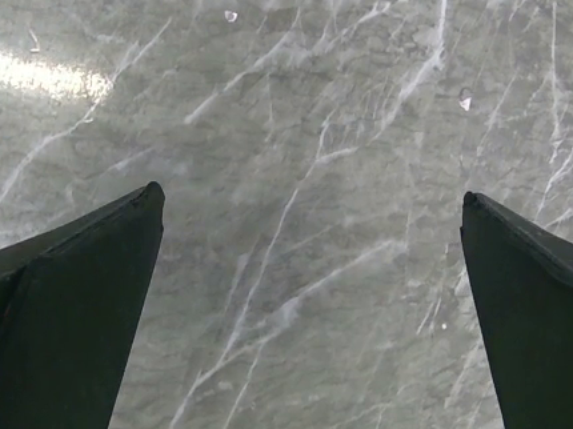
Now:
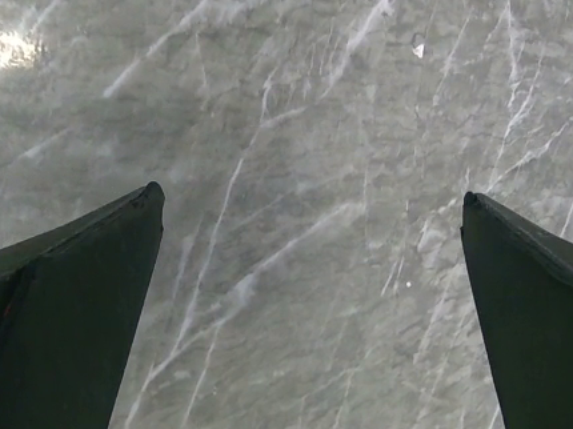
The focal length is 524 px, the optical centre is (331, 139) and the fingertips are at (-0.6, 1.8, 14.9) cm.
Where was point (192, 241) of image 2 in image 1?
[246, 260]
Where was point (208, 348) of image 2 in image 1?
[251, 363]
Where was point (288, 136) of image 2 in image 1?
[340, 172]
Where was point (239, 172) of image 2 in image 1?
[293, 201]
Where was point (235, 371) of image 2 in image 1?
[273, 389]
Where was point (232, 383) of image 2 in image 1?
[270, 400]
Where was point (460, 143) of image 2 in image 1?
[501, 193]
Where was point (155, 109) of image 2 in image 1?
[226, 138]
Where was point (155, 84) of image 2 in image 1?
[228, 116]
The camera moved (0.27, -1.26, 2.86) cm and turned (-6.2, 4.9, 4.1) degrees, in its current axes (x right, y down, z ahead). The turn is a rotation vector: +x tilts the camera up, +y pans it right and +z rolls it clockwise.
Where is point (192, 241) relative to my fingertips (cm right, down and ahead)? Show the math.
Match in image 1: (246, 260)
Lens distortion: small
Without the rotation = (246, 260) rotated by (6.2, -4.9, -4.1) degrees = (208, 210)
Disparity in y = 210 - 241 = -31 px
Pixels from centre = 210 - 139 = 71 px
Depth = (focal length · move down - pixels from centre · move ahead) / disparity = (524 · (-1.26) - 71 · 2.86) / (-31) = (-660.24 - 203.06) / (-31) = -863.3 / (-31) = 27.8 cm
Right of the camera = (x - centre x) · depth / focal length = (192 - 331) · 27.8 / 524 = -7.4 cm
Down from the camera = (y - centre y) · depth / focal length = (241 - 139) · 27.8 / 524 = 5.4 cm
From the fingertips = (right, down, depth) - fingertips = (-7.4, 5.4, 27.8) - (-0.6, 1.8, 14.9) = (-6.8, 3.6, 12.9) cm
Is that point where the fingertips would close? no
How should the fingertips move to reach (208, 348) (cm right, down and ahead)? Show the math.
Match in image 1: (251, 363)
Lens distortion: small
Without the rotation = (251, 363) rotated by (6.2, -4.9, -4.1) degrees = (223, 308)
Disparity in y = 308 - 348 = -40 px
Pixels from centre = 308 - 139 = 169 px
Depth = (focal length · move down - pixels from centre · move ahead) / disparity = (524 · (-1.26) - 169 · 2.86) / (-40) = (-660.24 - 483.34) / (-40) = -1143.58 / (-40) = 28.6 cm
Right of the camera = (x - centre x) · depth / focal length = (208 - 331) · 28.6 / 524 = -6.7 cm
Down from the camera = (y - centre y) · depth / focal length = (348 - 139) · 28.6 / 524 = 11.4 cm
From the fingertips = (right, down, depth) - fingertips = (-6.7, 11.4, 28.6) - (-0.6, 1.8, 14.9) = (-6.1, 9.6, 13.7) cm
Is that point where the fingertips would close? no
